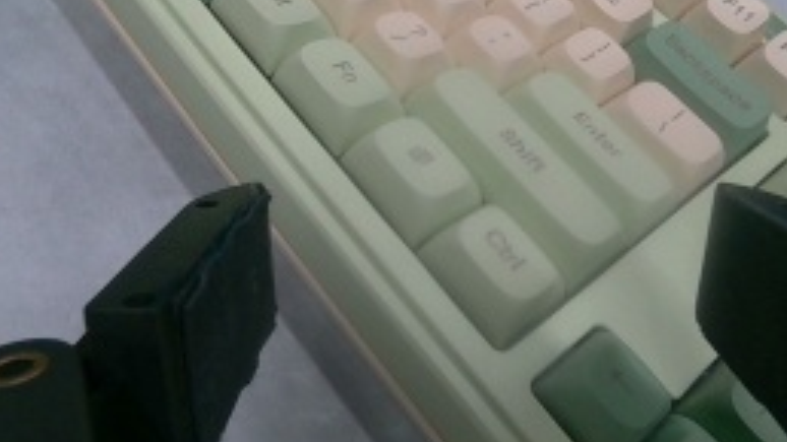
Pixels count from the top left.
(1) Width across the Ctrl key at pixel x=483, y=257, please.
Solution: I'd put it at 2.2 cm.
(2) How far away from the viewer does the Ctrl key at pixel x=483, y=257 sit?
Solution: It's roughly 11.5 cm from the lens.
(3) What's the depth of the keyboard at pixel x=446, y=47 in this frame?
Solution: It's 14.3 cm away.
